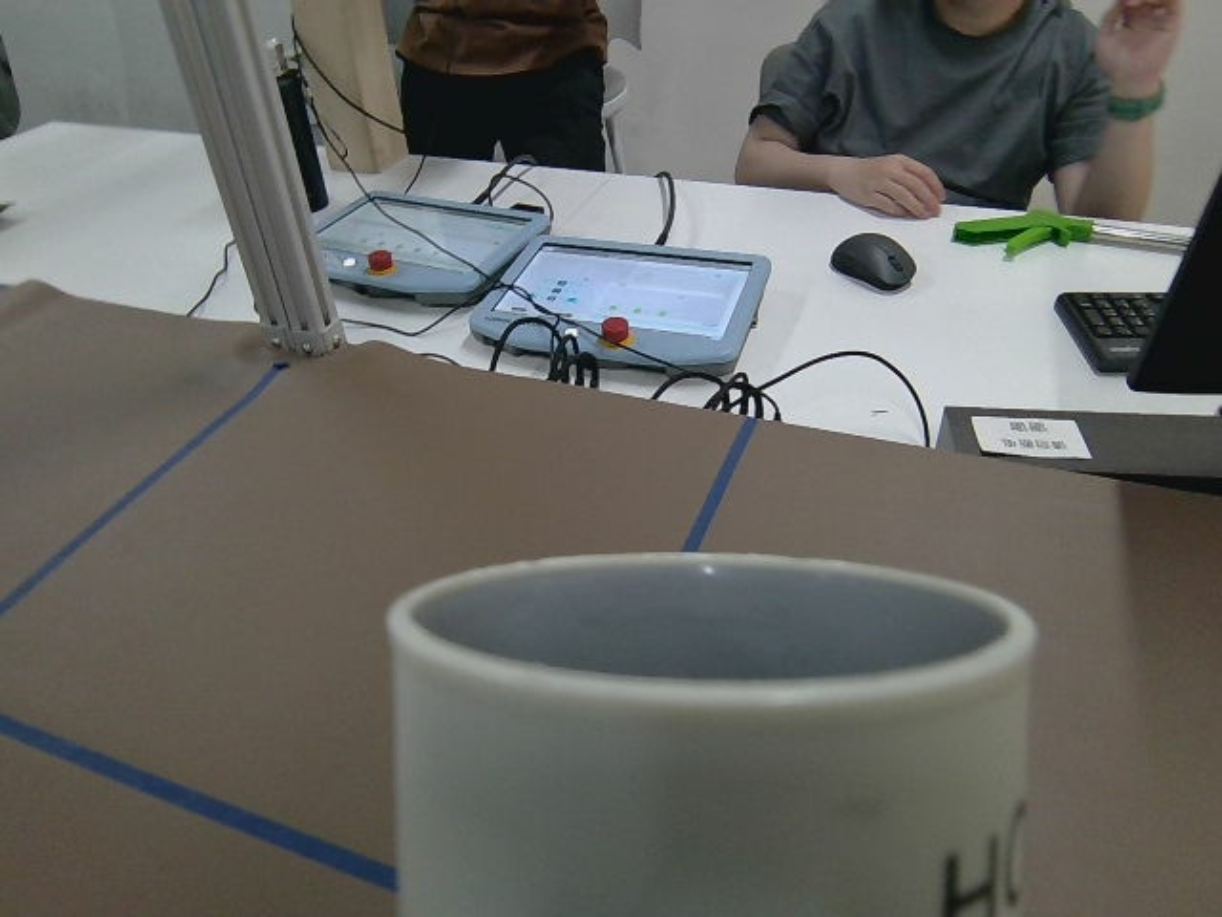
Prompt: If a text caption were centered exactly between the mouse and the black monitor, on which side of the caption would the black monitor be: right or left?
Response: right

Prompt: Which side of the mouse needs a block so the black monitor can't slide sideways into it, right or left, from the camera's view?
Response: right

